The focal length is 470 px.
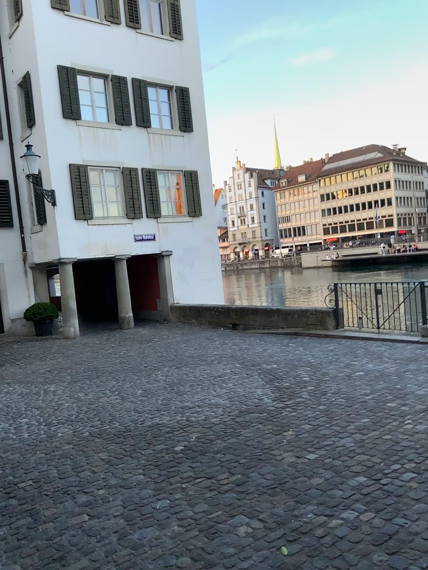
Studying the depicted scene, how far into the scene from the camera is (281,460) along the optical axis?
142 inches

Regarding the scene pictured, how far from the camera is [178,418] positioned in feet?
15.9

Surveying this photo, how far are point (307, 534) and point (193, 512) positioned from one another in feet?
2.40

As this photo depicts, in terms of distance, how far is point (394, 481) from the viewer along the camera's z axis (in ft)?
10.2

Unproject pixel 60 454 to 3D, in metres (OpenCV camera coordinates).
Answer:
(-1.35, 1.55, 4.18)

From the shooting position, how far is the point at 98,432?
4.68m

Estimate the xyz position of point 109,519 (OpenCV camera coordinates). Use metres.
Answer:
(-0.65, 1.51, 2.98)

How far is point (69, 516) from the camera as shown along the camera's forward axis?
3064 millimetres

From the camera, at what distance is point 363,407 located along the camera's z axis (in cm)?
468

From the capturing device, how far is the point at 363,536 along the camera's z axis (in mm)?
2537

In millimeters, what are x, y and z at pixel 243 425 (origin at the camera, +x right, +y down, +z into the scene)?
(284, 1391, 4488)

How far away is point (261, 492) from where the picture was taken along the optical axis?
3135mm

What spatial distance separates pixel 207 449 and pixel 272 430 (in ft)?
2.24

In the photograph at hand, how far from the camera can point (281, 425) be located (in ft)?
14.5
